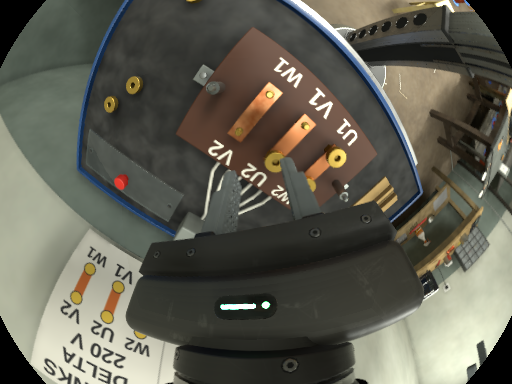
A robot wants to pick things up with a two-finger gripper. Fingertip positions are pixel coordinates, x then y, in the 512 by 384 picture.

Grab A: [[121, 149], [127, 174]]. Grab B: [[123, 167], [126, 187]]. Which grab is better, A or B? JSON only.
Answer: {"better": "B", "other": "finger_hits_object"}

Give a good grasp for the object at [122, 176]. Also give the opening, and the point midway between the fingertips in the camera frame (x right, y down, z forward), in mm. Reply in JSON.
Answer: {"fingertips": [[118, 168], [132, 187]], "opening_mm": 47, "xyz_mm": [-247, -26, 258]}

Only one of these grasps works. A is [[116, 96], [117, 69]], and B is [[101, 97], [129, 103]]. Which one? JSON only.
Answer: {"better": "B", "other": "finger_hits_object"}

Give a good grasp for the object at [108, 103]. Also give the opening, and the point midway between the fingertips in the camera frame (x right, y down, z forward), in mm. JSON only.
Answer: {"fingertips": [[112, 89], [115, 117]], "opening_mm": 49, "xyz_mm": [-227, -142, 180]}

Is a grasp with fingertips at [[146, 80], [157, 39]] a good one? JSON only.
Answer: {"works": false, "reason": "finger_hits_object"}

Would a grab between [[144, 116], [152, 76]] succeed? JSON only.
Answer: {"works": false, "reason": "misses"}

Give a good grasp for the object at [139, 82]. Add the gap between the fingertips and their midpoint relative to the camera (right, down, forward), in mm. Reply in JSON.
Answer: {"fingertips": [[137, 99], [138, 69]], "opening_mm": 47, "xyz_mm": [-171, -155, 171]}

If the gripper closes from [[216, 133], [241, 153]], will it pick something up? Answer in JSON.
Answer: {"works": false, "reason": "misses"}

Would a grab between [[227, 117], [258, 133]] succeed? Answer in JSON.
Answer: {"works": true}

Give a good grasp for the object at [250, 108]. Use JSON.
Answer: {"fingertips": [[239, 101], [267, 122]]}

